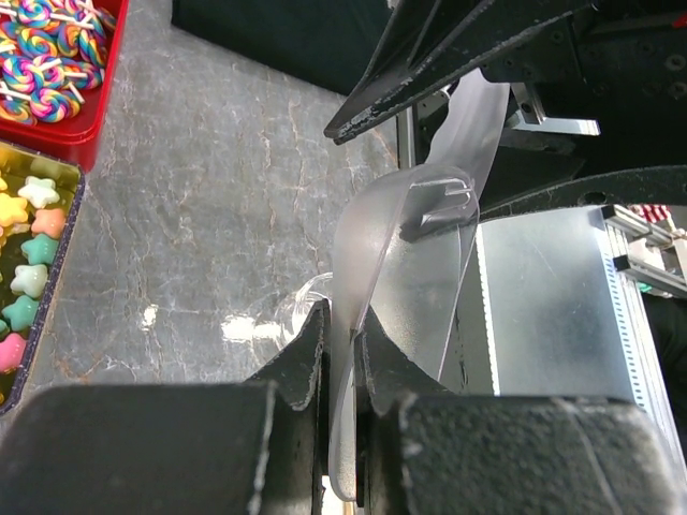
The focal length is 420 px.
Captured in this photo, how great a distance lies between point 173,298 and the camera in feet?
1.141

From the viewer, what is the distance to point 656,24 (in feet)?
0.418

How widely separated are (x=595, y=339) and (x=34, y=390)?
735 mm

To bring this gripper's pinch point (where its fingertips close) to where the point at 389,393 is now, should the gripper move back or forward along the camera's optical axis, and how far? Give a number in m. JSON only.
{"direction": "back", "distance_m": 0.077}

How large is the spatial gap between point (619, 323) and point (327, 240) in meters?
0.596

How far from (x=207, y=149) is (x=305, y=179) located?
10.7 cm

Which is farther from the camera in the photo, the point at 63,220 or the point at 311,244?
the point at 311,244

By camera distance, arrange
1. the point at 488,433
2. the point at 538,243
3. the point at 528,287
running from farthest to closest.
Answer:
the point at 538,243 > the point at 528,287 > the point at 488,433

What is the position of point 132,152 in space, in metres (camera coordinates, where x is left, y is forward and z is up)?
(0.192, 0.368, 0.094)

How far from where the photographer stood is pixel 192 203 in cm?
38.3

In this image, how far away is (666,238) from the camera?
925 millimetres

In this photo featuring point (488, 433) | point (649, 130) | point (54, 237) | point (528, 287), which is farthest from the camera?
point (528, 287)

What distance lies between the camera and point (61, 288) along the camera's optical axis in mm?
307

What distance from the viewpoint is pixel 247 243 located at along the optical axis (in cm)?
40.0

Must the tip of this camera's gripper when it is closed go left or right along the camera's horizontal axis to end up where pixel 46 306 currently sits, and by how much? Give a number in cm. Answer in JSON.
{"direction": "left", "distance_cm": 18.8}

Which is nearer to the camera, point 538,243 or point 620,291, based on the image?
point 538,243

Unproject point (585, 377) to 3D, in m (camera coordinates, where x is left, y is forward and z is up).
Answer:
(-0.359, 0.634, -0.180)

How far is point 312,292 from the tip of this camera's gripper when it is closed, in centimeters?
27.5

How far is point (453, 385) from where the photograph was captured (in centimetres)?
48.0

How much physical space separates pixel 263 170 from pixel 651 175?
35.6 cm

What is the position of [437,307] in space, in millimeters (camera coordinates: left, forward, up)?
(-35, 168, -19)

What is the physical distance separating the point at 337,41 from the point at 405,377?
1.738 feet

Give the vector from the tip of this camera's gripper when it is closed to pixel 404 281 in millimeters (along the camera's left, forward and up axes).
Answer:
(-23, 18, 10)

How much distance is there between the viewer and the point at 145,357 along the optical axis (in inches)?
12.69

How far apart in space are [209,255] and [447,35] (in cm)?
29.0

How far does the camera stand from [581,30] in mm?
145
